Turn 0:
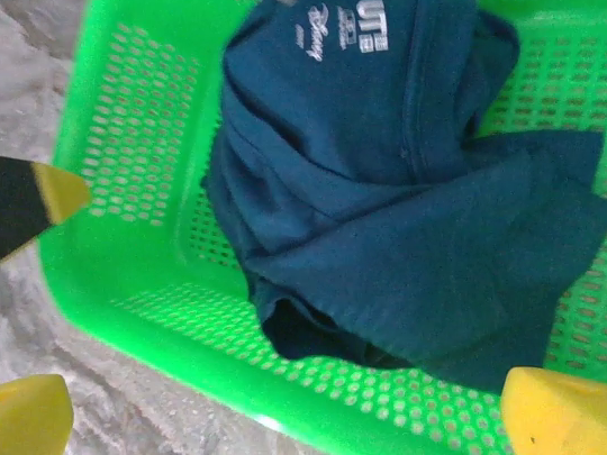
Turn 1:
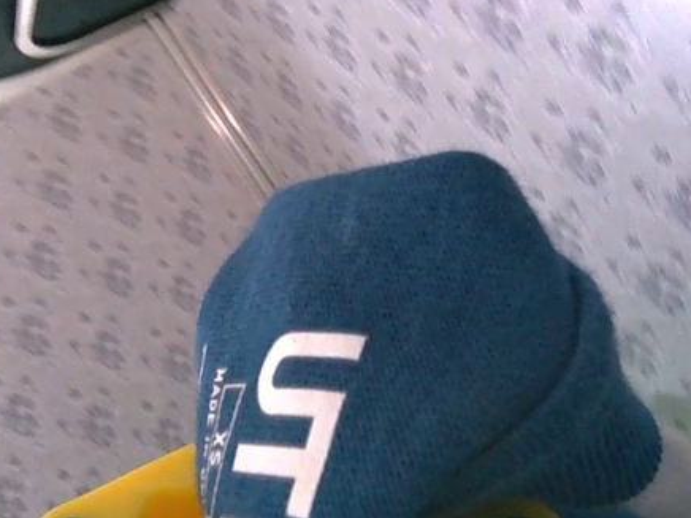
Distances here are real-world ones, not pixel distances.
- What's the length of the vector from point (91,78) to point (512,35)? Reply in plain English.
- Straight line: 0.525 metres.
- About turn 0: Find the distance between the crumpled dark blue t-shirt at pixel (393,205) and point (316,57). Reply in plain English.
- Close to 0.072 metres.
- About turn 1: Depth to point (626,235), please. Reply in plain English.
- Roughly 0.528 metres from the viewpoint.
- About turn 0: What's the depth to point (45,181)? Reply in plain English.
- Roughly 0.226 metres from the viewpoint.
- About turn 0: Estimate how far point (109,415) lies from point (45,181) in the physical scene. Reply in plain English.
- Straight line: 0.232 metres.
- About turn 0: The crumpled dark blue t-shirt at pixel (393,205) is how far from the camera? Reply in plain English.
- Close to 0.197 metres.
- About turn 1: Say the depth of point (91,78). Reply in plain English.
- Looks like 0.745 metres.
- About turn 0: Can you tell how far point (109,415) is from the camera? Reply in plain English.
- Estimated at 0.363 metres.
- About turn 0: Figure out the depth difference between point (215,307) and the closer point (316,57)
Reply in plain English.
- Something like 0.089 metres.
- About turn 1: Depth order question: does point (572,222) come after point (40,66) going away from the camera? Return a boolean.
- false
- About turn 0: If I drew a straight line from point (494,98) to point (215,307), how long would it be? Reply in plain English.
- It's about 0.200 metres.
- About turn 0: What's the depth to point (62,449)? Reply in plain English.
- It's about 0.090 metres away.
